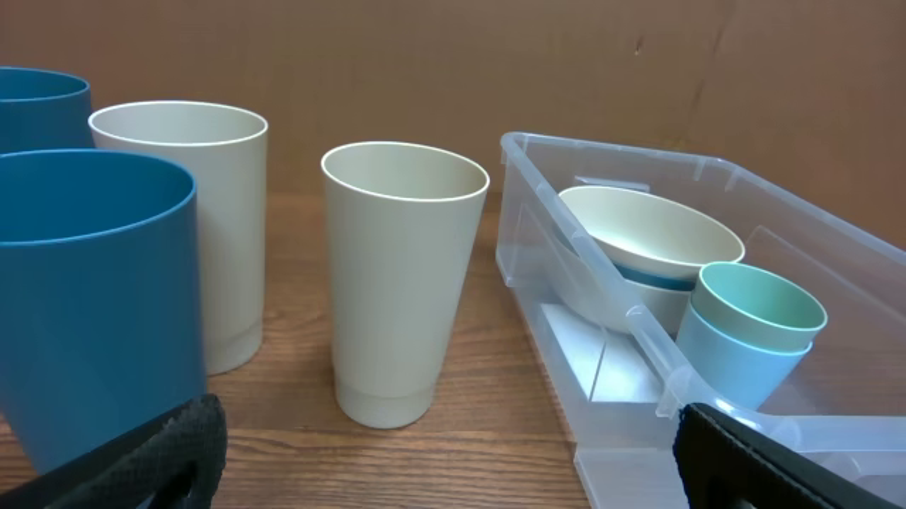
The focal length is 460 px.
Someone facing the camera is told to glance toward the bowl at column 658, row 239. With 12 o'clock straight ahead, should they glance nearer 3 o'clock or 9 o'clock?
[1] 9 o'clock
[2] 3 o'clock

1

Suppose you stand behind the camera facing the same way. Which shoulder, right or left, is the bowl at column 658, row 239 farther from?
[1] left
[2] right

1

